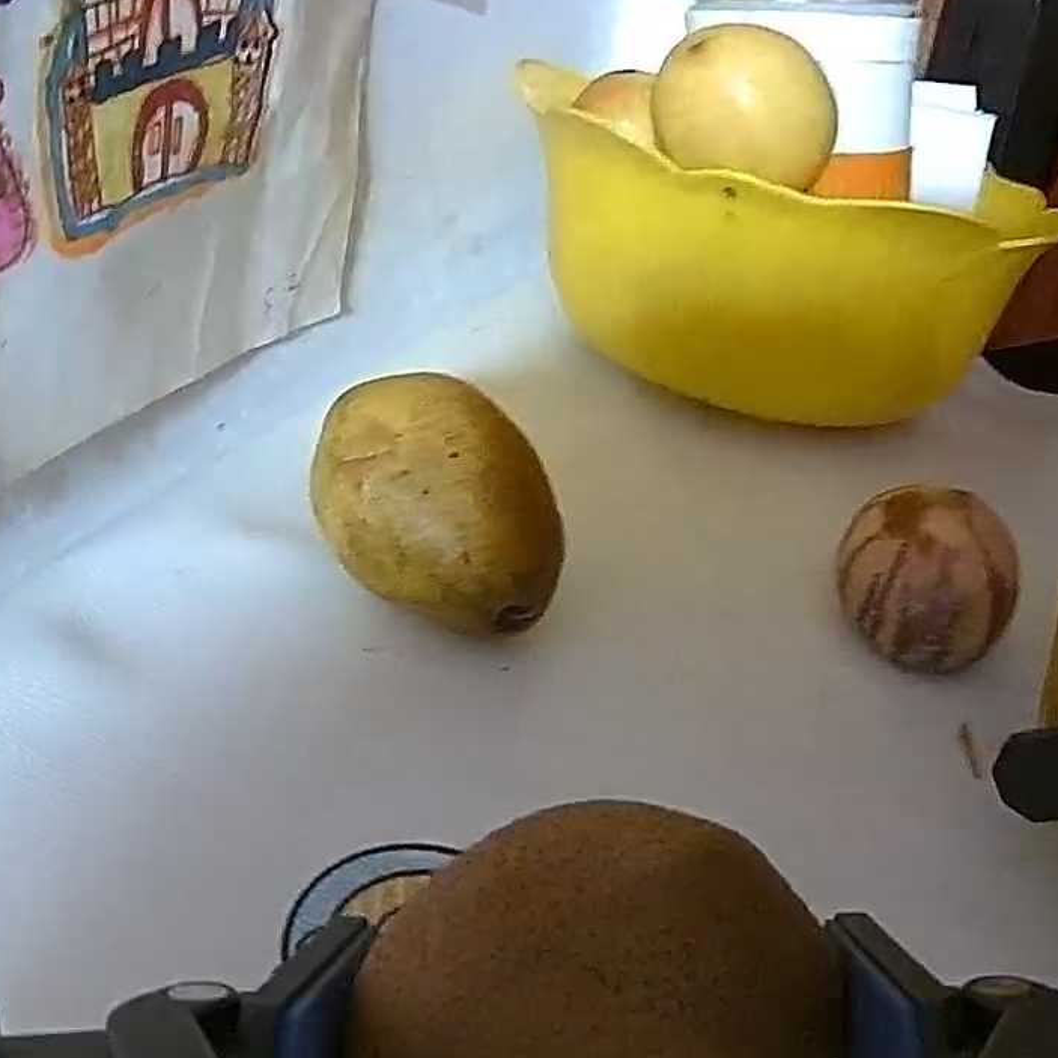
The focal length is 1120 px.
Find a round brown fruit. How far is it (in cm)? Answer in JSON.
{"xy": [596, 1019], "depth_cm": 11.0}
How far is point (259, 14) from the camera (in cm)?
24.0
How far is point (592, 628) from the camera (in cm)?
27.6
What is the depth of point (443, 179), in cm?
37.3
